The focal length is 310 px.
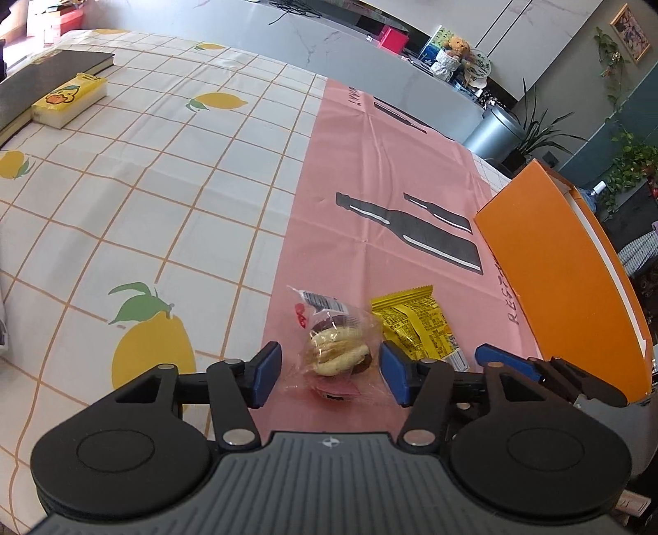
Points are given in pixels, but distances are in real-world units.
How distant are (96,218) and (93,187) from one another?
0.031 metres

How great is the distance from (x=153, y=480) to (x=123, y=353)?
0.385ft

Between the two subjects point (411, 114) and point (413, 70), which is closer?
point (413, 70)

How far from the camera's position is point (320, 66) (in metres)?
1.328

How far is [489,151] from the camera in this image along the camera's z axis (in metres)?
1.459

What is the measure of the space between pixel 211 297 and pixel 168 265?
3.4cm

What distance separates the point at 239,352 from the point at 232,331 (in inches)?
0.49

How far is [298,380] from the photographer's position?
0.165 m

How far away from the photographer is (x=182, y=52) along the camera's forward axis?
1.020 feet

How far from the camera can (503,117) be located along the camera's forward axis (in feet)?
4.283

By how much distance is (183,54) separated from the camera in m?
0.309

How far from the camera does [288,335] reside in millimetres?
177

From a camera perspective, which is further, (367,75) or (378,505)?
(367,75)

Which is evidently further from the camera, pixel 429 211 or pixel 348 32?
pixel 348 32

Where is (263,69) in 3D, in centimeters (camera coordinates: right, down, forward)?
(-9.3, -28.9, 35.6)

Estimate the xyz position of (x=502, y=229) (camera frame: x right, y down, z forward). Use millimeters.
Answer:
(204, -54, 320)

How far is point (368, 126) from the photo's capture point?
1.195 ft

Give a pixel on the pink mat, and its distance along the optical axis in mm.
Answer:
(370, 172), 306 mm
